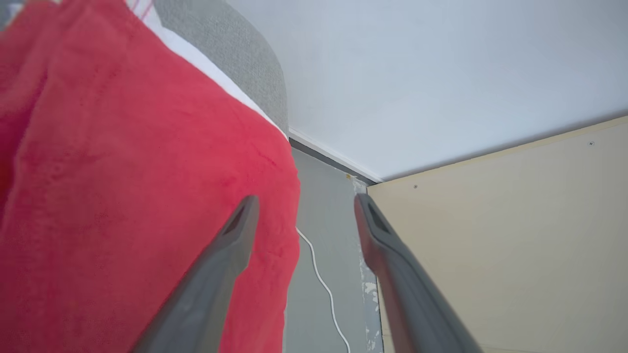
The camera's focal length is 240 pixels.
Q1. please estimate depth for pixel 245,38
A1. 29 cm or so.

